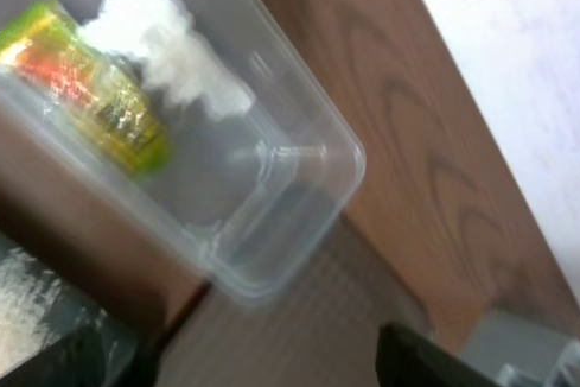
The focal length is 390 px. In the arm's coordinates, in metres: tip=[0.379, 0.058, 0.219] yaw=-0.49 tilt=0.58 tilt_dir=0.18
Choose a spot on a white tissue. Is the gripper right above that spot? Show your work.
White tissue: at (140, 29)
Going straight down, the gripper lands at: (99, 220)
Error right in the picture: about 0.032 m
Error up in the picture: about 0.145 m
Picture right, in the arm's axes = (cos(yaw), sin(yaw)) = (cos(-0.49), sin(-0.49)) = (0.882, -0.471)
Picture up, in the arm's axes = (-sin(yaw), cos(yaw)) = (0.471, 0.882)
Move = error right * picture right + error up * picture up = 0.032 * (0.882, -0.471) + 0.145 * (0.471, 0.882) = (0.097, 0.113) m
New position = tip + move = (0.379, 0.058) + (0.097, 0.113) = (0.476, 0.171) m
Distance to move = sqrt(0.097^2 + 0.113^2) = 0.149 m
Lined up (within 0.02 m)? 0.149 >= 0.02, so no
